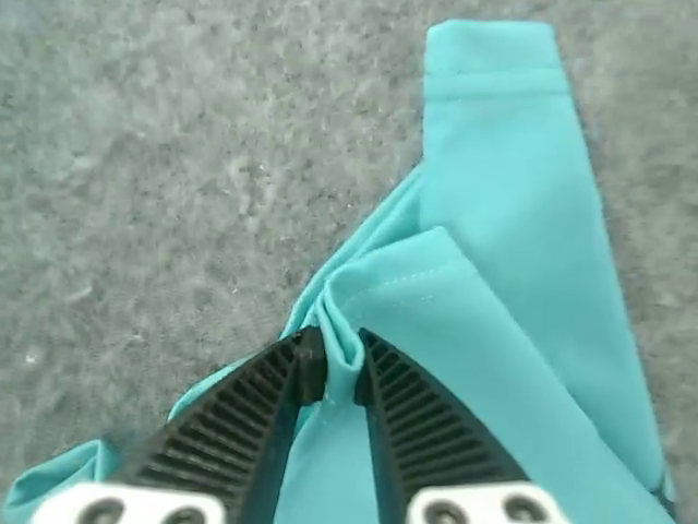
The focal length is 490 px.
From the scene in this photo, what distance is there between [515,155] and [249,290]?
86 mm

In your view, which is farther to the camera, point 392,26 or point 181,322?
point 181,322

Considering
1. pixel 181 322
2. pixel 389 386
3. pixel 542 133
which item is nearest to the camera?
pixel 389 386

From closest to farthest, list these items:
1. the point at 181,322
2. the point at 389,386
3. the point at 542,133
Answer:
the point at 389,386 → the point at 542,133 → the point at 181,322

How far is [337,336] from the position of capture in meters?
0.130

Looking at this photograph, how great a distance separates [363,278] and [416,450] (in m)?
0.055

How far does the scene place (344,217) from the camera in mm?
144

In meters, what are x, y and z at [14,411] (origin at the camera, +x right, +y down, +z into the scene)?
(-0.111, 0.047, 0.157)

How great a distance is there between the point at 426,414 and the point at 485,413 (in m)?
0.052

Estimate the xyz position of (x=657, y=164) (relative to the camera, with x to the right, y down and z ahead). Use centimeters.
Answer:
(8.6, -2.9, 14.3)

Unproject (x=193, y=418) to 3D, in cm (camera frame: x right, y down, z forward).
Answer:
(-3.2, 3.0, 9.4)

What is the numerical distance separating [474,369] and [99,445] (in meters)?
0.121

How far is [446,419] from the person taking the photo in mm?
97

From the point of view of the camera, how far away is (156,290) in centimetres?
14.8

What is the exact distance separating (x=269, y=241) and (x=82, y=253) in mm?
55

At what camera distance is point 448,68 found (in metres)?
0.134

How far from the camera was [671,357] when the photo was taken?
16.1 centimetres

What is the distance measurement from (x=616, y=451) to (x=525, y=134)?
0.330 ft

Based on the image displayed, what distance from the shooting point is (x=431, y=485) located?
3.20 inches

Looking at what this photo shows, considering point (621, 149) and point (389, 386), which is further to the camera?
point (621, 149)

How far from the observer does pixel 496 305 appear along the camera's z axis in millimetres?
136

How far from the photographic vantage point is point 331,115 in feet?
0.447

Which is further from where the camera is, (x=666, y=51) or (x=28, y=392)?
(x=28, y=392)
